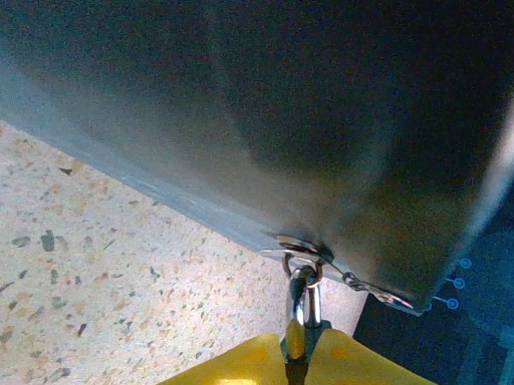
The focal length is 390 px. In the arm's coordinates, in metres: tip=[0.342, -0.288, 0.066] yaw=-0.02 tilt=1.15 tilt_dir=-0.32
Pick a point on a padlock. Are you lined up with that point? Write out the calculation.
Padlock: at (305, 304)
Spot straight below the gripper: (125, 279)
Error right in the image ≈ 0.011 m
Error up in the image ≈ 0.006 m (as if seen from straight overhead; perspective puts the point's pixel below the landing spot)
Image right, in the arm's axes = (cos(yaw), sin(yaw)) = (cos(-0.02), sin(-0.02)) = (1.000, -0.020)
Image up, in the arm's axes = (-sin(yaw), cos(yaw)) = (0.020, 1.000)
Move = error right · image right + error up · image up = 0.011 · (1.000, -0.020) + 0.006 · (0.020, 1.000) = (0.011, 0.006) m
Goal = tip + move = (0.342, -0.288) + (0.011, 0.006) = (0.353, -0.282) m
Length of the move = √(0.011² + 0.006²) = 0.013 m
Lined up (within 0.02 m)? 0.013 < 0.02, so yes
